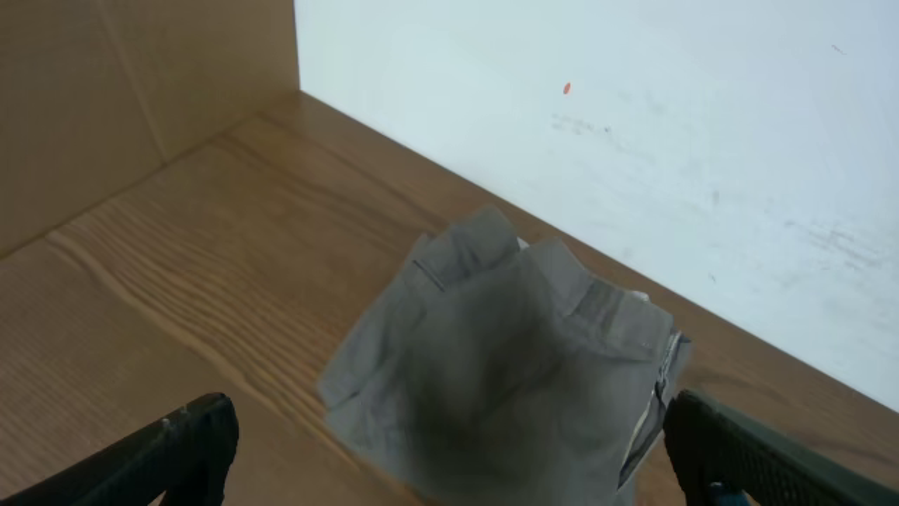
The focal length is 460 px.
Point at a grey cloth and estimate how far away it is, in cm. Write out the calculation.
Pixel: (507, 364)
Endpoints: (379, 296), (639, 461)
Size in pixels = √((639 - 379)² + (461 - 296)²) = 308 px
Actual size ≈ 25.2 cm
Depth = focal length · actual size / size in pixels = 460 · 25.2 / 308 = 37.6 cm
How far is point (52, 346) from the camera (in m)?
0.371
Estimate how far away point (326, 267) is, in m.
0.470
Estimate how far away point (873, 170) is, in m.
0.370
